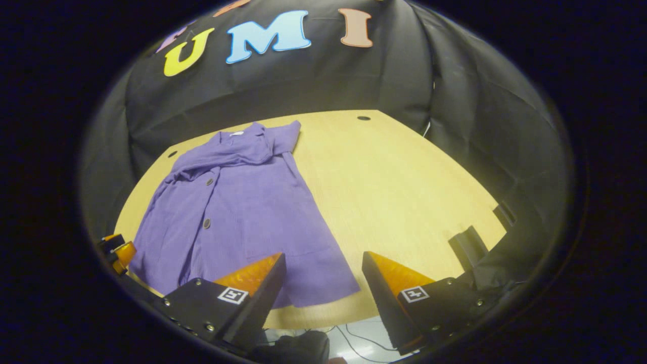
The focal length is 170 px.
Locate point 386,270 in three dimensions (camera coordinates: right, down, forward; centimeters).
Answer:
(4.8, 7.3, 10.2)

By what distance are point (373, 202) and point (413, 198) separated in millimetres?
75

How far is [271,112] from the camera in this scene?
0.610 meters

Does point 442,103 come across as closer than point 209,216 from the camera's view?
No

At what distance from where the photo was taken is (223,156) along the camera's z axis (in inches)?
12.44

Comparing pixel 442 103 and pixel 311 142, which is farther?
pixel 442 103

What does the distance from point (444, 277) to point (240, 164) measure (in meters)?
0.429

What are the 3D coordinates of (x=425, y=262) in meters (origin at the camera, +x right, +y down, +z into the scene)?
(0.132, 0.112, 0.161)

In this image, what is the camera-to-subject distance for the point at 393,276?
0.092 meters

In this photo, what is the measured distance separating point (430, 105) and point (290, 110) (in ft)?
2.214

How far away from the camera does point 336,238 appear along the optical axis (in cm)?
19.9

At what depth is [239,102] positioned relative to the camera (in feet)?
1.749

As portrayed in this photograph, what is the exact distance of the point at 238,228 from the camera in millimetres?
200

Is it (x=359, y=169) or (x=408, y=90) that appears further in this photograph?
(x=408, y=90)

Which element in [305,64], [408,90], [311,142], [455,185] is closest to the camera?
[455,185]

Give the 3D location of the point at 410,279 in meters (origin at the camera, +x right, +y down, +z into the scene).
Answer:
(0.059, 0.073, 0.083)

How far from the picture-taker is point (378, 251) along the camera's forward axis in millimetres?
183

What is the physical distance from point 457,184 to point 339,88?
0.616 metres

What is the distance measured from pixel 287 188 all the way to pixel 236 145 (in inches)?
7.44

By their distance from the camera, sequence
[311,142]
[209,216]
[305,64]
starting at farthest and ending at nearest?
[305,64], [311,142], [209,216]

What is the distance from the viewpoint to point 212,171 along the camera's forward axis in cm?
29.9

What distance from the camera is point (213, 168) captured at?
30.6cm

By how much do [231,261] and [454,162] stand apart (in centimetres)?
52.9
